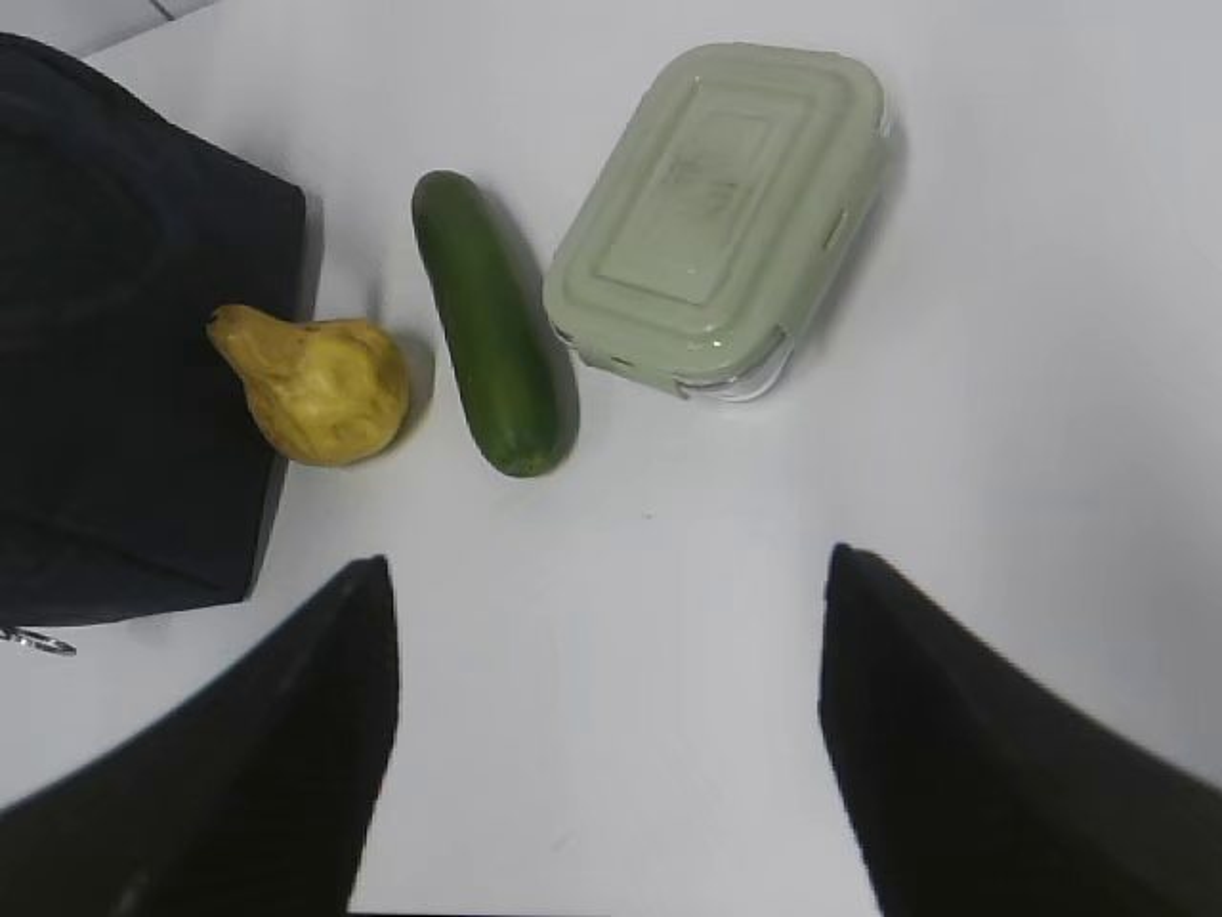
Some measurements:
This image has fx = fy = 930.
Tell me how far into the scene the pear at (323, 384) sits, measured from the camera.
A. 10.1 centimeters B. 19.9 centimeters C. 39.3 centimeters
C
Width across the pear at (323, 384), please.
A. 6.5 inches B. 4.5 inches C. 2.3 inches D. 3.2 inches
D
